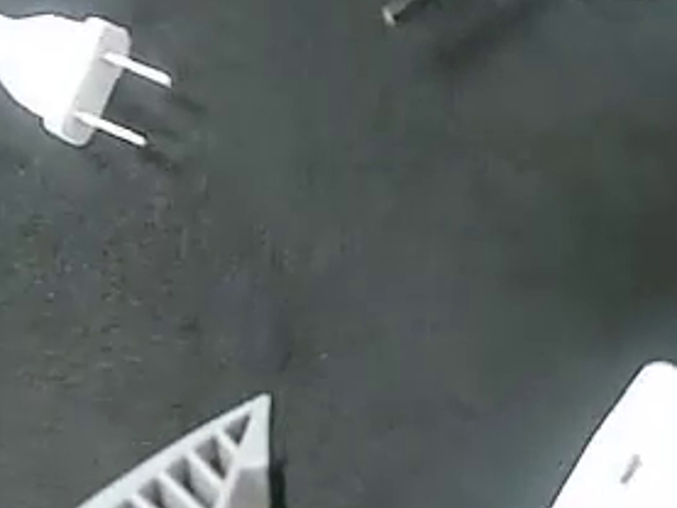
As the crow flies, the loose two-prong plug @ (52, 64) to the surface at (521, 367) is 4 inches.
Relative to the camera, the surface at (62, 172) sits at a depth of 9 inches.
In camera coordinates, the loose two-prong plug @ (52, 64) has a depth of 8 inches.
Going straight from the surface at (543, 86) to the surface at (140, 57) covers 3 inches.
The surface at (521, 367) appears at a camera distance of 8 inches.
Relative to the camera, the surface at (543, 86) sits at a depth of 8 inches.
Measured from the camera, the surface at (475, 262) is 8 inches away.
